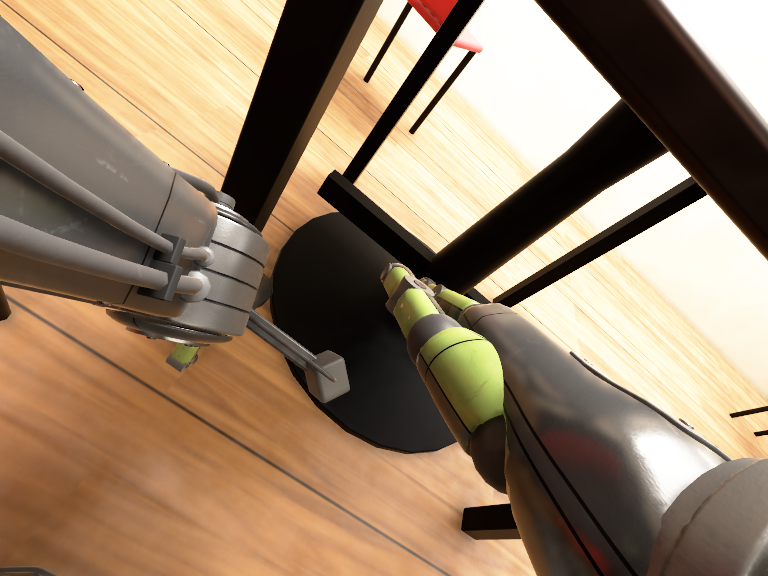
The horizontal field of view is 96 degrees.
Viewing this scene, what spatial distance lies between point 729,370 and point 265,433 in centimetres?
424.1

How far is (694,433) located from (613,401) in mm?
14

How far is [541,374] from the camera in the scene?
89 millimetres

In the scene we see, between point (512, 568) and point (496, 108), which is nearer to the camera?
point (512, 568)

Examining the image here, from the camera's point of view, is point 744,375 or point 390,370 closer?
point 390,370

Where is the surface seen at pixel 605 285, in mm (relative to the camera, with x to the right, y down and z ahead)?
(1510, -17, 2337)

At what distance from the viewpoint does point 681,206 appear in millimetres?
939

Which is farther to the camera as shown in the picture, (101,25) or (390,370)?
(101,25)

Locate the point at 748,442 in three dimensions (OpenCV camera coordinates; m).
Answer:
(2.519, 1.068, 2.370)

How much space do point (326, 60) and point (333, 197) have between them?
1.833 feet

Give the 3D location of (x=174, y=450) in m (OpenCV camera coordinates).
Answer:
(-0.347, 0.269, 0.569)

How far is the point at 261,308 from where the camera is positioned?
2.590 feet

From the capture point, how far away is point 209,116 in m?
1.009

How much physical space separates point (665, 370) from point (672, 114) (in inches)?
103.28

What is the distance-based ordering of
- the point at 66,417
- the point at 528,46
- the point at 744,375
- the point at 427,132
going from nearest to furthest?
the point at 66,417
the point at 427,132
the point at 528,46
the point at 744,375

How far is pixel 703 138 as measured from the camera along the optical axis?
179mm

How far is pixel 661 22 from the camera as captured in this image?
15.9cm

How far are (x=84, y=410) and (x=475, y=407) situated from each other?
2.212 ft

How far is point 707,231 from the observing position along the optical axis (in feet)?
8.764

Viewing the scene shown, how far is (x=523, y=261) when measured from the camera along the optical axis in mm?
1763

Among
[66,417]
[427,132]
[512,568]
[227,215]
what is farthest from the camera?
[427,132]

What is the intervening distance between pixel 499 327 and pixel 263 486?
2.154 feet

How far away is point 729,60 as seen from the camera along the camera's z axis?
2.072 metres
